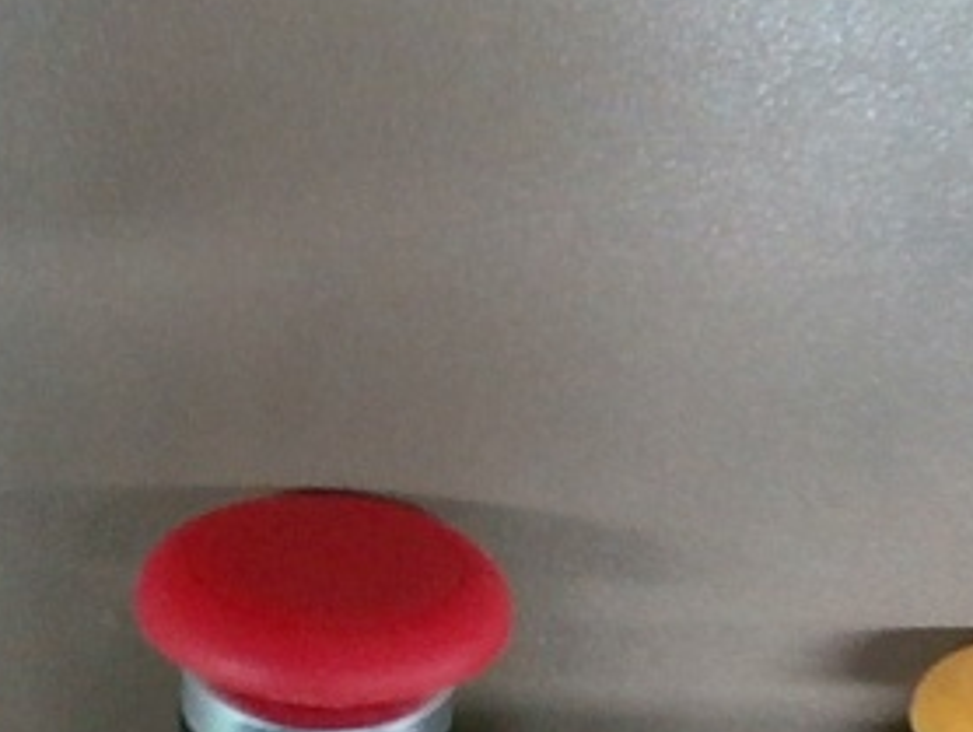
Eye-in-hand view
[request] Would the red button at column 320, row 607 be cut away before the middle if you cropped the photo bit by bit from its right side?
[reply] No.
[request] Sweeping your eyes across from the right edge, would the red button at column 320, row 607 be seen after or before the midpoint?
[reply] After.
